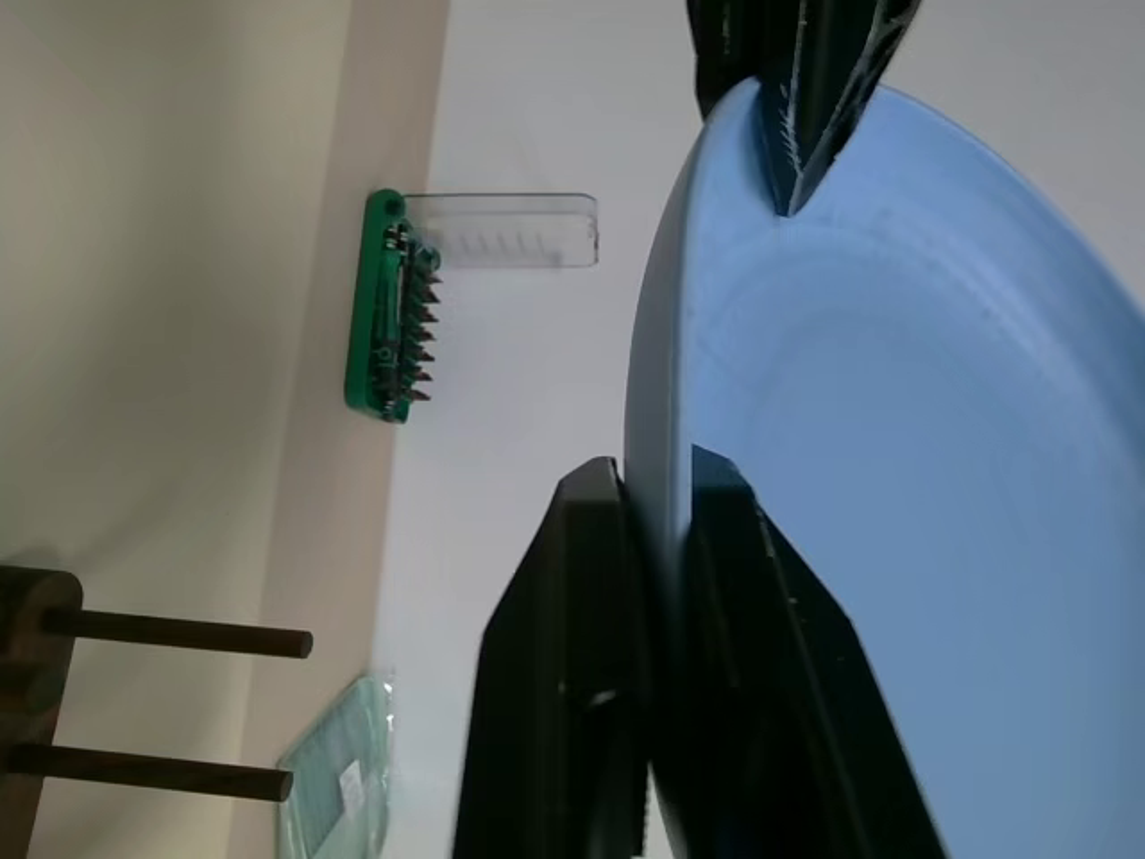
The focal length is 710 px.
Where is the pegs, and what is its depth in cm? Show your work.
Pixel: (170, 630)
Opposite edges: (42, 619), (312, 646)
Span in pixels = √((312 − 42)² + (646 − 619)²) = 271 px
Actual span ≈ 7.8 cm
Distance = focal length × actual span / span in pixels = 710 × 7.8 / 271 = 20.4 cm
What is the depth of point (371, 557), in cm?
54.9
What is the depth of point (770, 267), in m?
0.135
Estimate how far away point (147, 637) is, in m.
0.207
